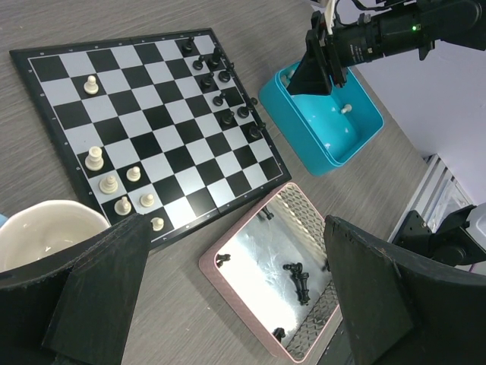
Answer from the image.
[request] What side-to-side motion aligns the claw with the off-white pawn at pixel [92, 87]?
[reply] 18 cm left to line up with the off-white pawn at pixel [92, 87].
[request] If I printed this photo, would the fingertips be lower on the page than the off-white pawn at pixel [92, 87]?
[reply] Yes.
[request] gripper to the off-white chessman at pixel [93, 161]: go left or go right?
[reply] Easy: left.
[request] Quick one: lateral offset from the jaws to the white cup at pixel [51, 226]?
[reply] From here, 16 cm left.
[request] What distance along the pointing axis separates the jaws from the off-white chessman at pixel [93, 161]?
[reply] 15 cm along the approach axis.
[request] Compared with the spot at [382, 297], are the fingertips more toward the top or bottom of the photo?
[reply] The fingertips are closer to the top edge than the spot at [382, 297].
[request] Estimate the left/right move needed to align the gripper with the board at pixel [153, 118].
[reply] From here, 11 cm left.
